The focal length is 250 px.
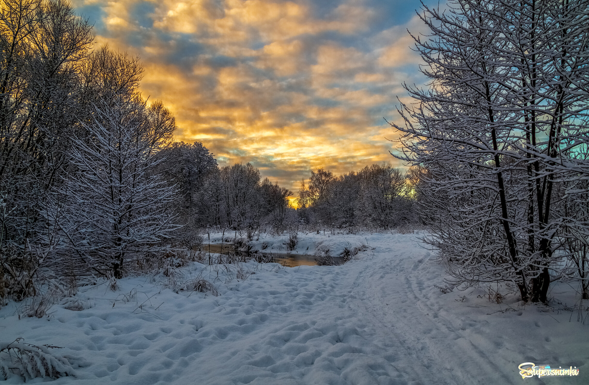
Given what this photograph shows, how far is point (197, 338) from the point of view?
3676mm

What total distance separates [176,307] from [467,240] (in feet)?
20.4

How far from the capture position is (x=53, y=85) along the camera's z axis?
26.3 ft

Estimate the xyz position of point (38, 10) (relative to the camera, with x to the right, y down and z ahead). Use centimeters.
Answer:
(-832, -592, 821)

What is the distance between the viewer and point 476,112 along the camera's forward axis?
4.44 meters

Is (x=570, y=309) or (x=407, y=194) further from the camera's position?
(x=407, y=194)

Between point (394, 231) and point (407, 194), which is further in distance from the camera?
point (407, 194)

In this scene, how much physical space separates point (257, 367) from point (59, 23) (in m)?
12.2

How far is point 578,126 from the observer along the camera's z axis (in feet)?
9.96

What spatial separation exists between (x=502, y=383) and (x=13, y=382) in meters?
5.04

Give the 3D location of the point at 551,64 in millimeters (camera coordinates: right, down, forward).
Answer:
(3900, -1947, 3840)

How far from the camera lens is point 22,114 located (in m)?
7.76

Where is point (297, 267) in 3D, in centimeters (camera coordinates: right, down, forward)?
(14, 292, 982)

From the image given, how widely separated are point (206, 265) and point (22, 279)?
463 cm

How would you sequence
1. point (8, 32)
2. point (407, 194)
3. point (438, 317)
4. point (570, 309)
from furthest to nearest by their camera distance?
point (407, 194)
point (8, 32)
point (438, 317)
point (570, 309)

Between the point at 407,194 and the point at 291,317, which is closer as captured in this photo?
the point at 291,317

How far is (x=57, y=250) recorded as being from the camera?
5.98 metres

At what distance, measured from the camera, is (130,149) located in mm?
6539

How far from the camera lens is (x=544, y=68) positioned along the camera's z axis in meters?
4.00

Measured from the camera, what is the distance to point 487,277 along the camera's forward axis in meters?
4.49

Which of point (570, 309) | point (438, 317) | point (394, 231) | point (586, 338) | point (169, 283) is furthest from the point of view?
point (394, 231)

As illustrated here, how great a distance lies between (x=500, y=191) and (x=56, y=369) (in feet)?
20.6

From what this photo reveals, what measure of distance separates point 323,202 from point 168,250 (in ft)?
128
